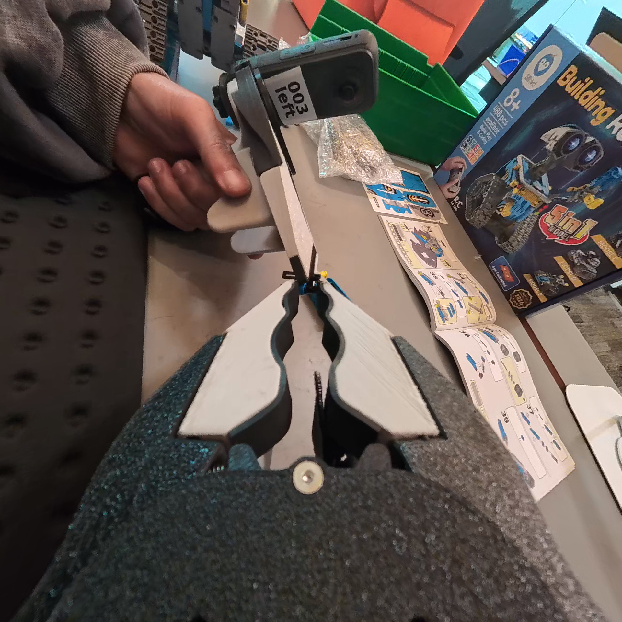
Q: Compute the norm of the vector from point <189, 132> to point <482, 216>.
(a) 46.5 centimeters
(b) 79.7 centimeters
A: a
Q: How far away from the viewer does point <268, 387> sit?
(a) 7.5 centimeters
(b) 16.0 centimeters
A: a
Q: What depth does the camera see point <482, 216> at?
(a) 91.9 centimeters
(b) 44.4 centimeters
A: b
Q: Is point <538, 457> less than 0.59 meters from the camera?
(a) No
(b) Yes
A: b
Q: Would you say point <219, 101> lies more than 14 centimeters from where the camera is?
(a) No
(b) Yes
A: b
